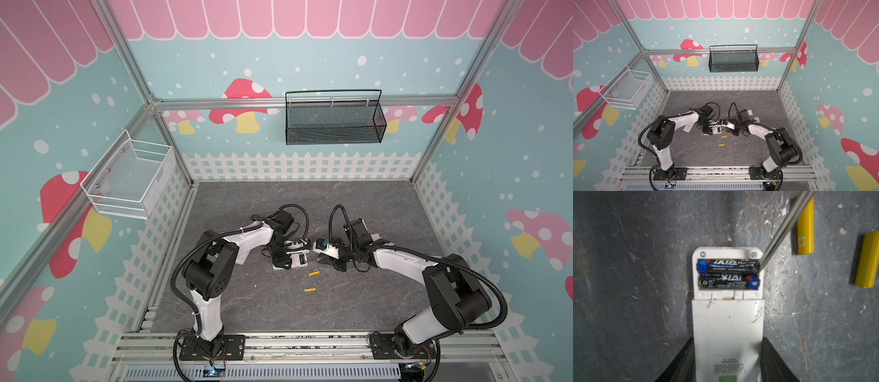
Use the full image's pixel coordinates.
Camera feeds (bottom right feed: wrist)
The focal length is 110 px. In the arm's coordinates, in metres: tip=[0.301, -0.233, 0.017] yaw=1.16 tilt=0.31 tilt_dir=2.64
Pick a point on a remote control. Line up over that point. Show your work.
Remote control: at (727, 323)
Going straight down, the gripper lands at: (727, 345)
Offset right in the image: about -0.001 m
Offset up in the image: about 0.025 m
Image right, in the arm's axes = (cos(yaw), sin(yaw)) = (cos(1.16), sin(1.16)) = (0.399, 0.917)
Image up, in the arm's axes = (-sin(yaw), cos(yaw)) = (-0.917, 0.399)
Move = offset right * image right + offset up * image up = -0.001 * (0.399, 0.917) + 0.025 * (-0.917, 0.399) = (-0.023, 0.009) m
Target = tip + move = (0.301, -0.233) + (-0.023, 0.009) = (0.278, -0.224) m
Distance to move = sqrt((-0.023)^2 + 0.009^2) = 0.025 m
Lined up before the move (within 0.02 m)? 0.025 >= 0.02, so no
